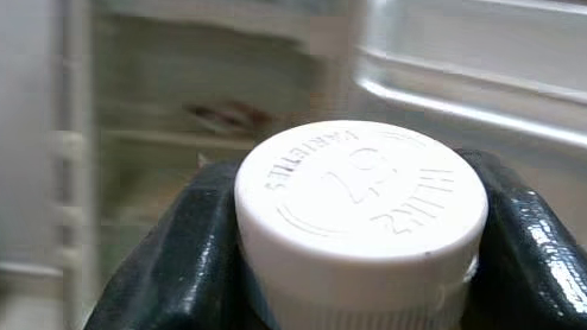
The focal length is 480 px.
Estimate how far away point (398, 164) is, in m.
0.076
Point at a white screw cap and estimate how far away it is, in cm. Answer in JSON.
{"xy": [361, 215], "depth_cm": 6.5}
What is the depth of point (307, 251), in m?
0.060
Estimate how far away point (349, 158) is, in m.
0.077
